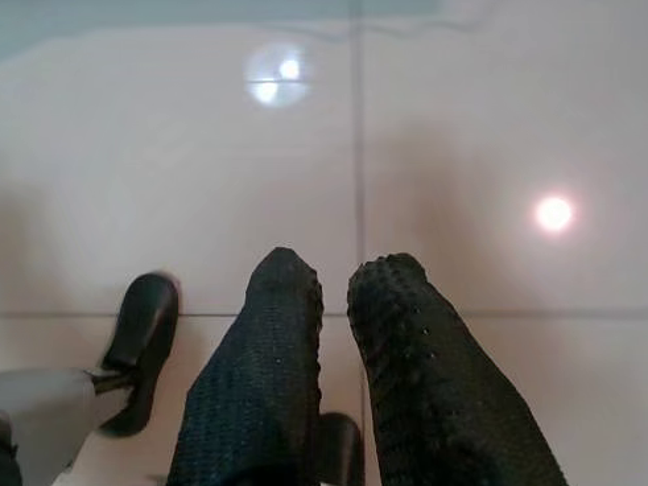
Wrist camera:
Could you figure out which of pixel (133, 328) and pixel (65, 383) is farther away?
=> pixel (133, 328)
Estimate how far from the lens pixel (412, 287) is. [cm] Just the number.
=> 8.4
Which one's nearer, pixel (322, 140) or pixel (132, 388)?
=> pixel (132, 388)
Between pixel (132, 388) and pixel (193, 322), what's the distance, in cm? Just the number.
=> 10.8
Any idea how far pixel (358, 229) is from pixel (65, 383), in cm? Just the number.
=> 36.2
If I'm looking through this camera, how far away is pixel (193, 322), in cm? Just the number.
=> 63.6
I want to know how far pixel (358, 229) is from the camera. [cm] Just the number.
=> 63.7
